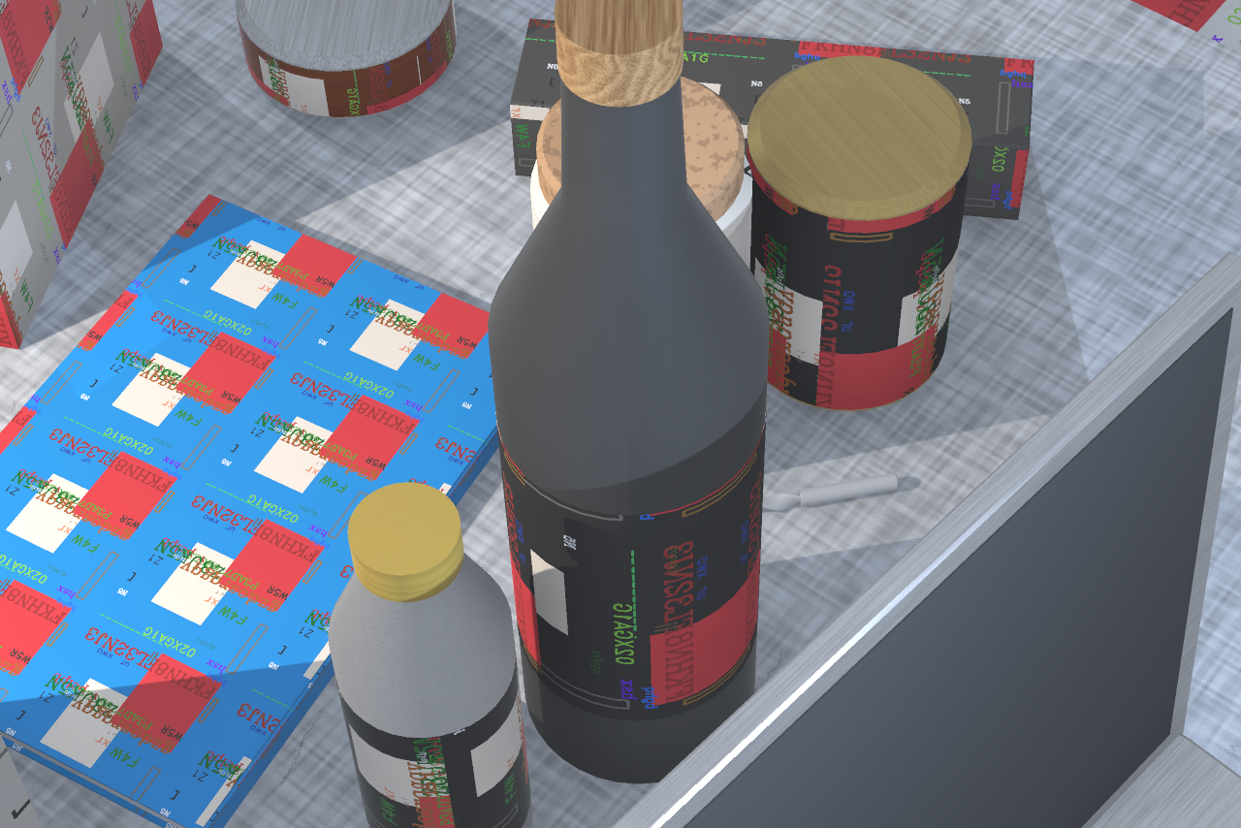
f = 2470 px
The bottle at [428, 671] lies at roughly 674 mm from the camera.
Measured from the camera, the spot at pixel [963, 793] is 663 mm away.
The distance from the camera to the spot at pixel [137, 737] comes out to 794 mm.
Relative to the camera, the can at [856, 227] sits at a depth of 798 mm.
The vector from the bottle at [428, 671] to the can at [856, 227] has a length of 221 mm.
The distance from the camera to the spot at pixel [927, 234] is 810 mm.
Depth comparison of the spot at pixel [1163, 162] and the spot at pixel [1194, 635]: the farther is the spot at pixel [1163, 162].
